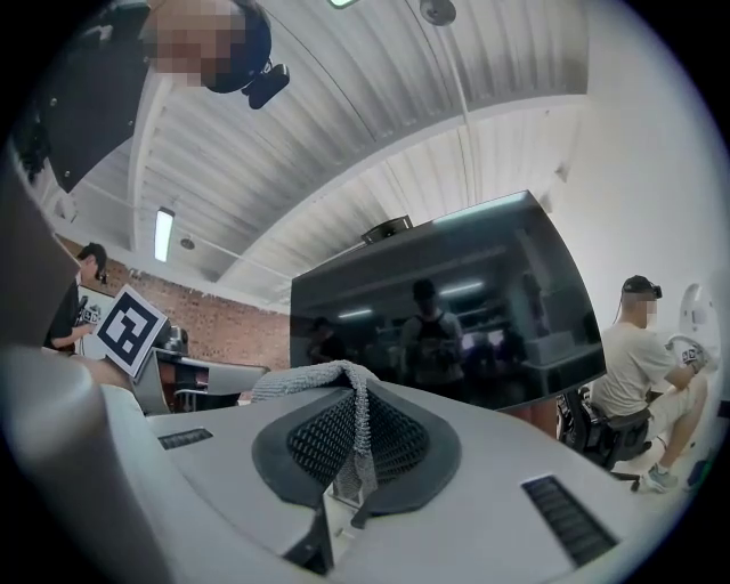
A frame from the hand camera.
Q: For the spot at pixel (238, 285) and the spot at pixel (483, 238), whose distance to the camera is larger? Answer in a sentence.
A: When the spot at pixel (238, 285) and the spot at pixel (483, 238) are compared by camera distance, the farther is the spot at pixel (238, 285).
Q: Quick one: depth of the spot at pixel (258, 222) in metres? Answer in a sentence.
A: From the lens, the spot at pixel (258, 222) is about 2.03 metres away.
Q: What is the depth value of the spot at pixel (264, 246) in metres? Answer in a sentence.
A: Along the camera's viewing axis, the spot at pixel (264, 246) is 2.50 metres out.
